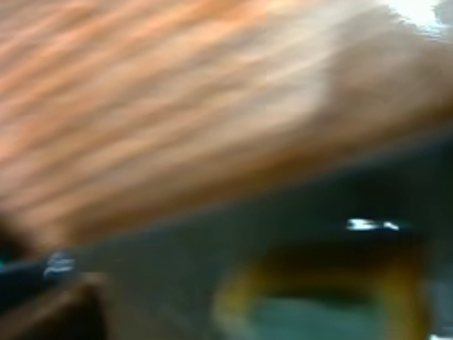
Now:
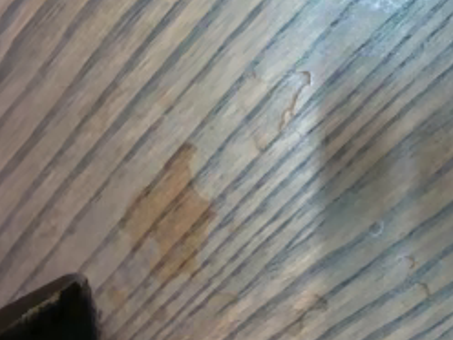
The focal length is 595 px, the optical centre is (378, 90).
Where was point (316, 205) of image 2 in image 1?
out of view
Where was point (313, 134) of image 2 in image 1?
out of view
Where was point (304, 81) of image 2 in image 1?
out of view
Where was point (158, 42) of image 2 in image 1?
out of view
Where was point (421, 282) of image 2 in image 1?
out of view
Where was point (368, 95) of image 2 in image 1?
out of view
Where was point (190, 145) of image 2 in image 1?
out of view
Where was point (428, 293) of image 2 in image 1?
out of view
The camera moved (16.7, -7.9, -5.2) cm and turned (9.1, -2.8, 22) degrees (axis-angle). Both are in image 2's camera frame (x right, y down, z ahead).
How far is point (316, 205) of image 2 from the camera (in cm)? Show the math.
Match in image 1: out of view, so can't triangulate
Estimated depth ~ 18.3 cm
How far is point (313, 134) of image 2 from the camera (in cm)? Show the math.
Match in image 1: out of view, so can't triangulate
Estimated depth ~ 17.9 cm
